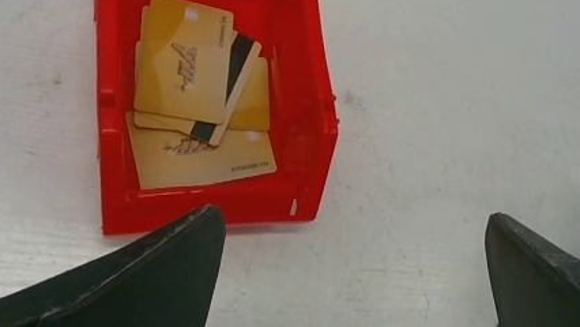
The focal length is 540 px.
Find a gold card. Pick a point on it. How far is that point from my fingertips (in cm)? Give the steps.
Where the fingertips would meet: pixel (352, 223), depth ≈ 14.9 cm
Gold card: pixel (169, 158), depth ≈ 32.7 cm
Forward = object depth − fingertip depth = 32.7 − 14.9 = 17.8 cm
Right of the fingertips ≈ -11.8 cm
Down from the fingertips ≈ -1.9 cm
Straight-line distance = √(forward² + right² + down²) = √(17.8² + (-11.8)² + (-1.9)²) = 21.4 cm
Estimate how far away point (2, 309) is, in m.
0.079
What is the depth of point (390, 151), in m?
0.405
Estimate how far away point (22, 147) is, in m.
0.297
